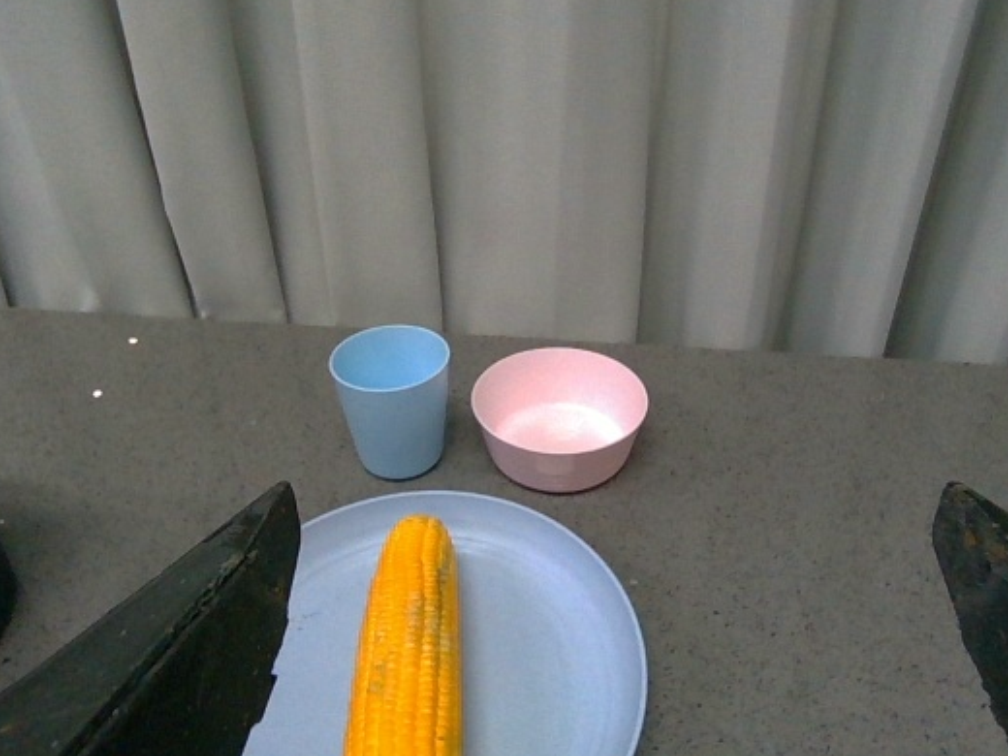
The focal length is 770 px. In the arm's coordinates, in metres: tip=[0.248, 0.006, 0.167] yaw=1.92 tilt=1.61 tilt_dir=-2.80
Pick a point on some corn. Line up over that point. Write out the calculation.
Corn: at (406, 731)
Going straight down, the gripper lands: below the image
Gap right in the image ≈ -0.063 m
Gap up in the image ≈ 0.114 m
Image right, in the arm's axes = (cos(yaw), sin(yaw)) = (cos(1.92), sin(1.92)) = (-0.342, 0.940)
Image up, in the arm's axes = (-sin(yaw), cos(yaw)) = (-0.940, -0.342)
Move = gap right × image right + gap up × image up = -0.063 × (-0.342, 0.940) + 0.114 × (-0.940, -0.342) = (-0.086, -0.098) m
New position = tip + move = (0.248, 0.006) + (-0.086, -0.098) = (0.162, -0.092) m
Distance to move = √((-0.086)² + (-0.098)²) = 0.130 m
Lined up already (within 0.02 m)? 0.130 ≥ 0.02, so no
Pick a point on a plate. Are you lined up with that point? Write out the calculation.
Plate: at (557, 679)
Going straight down, the gripper lands: below the image
Gap right in the image ≈ -0.003 m
Gap up in the image ≈ 0.176 m
Image right, in the arm's axes = (cos(yaw), sin(yaw)) = (cos(1.92), sin(1.92)) = (-0.342, 0.940)
Image up, in the arm's axes = (-sin(yaw), cos(yaw)) = (-0.940, -0.342)
Move = gap right × image right + gap up × image up = -0.003 × (-0.342, 0.940) + 0.176 × (-0.940, -0.342) = (-0.164, -0.063) m
New position = tip + move = (0.248, 0.006) + (-0.164, -0.063) = (0.084, -0.057) m
Distance to move = √((-0.164)² + (-0.063)²) = 0.176 m
Lined up (within 0.02 m)? 0.176 ≥ 0.02, so no
